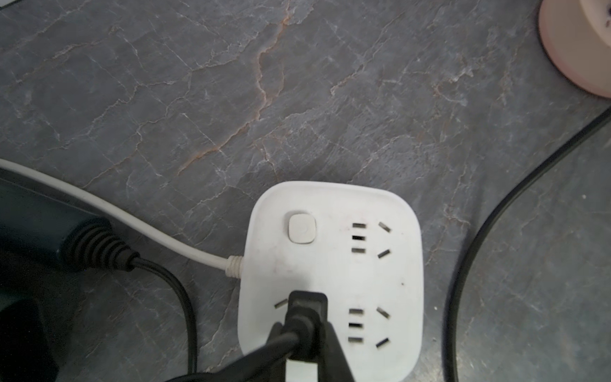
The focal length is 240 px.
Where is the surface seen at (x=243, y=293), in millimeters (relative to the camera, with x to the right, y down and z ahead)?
(-32, 50, 122)

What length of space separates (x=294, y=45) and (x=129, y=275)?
19.0 cm

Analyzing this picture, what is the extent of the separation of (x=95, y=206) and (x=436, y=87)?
25.5 centimetres

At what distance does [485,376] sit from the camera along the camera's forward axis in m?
0.148

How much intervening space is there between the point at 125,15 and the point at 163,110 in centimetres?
8.2

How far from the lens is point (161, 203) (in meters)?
0.158

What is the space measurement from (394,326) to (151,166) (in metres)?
0.176

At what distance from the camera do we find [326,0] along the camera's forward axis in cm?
19.6

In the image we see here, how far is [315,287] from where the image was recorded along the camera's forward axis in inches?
4.86

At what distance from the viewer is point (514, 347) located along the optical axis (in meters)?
0.153

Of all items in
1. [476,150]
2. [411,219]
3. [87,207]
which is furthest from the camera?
[476,150]

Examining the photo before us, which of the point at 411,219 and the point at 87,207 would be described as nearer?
the point at 411,219

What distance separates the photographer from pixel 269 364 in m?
0.066

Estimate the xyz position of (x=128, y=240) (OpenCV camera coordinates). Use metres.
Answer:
(-0.115, 0.030, 0.152)

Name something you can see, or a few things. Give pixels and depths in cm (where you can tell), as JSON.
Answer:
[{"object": "power strip", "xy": [329, 268], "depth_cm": 12.6}, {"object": "round hub", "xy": [591, 43]}]

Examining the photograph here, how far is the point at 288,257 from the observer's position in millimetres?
126

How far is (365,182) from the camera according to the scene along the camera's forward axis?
0.553ft

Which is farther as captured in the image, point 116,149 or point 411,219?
point 116,149
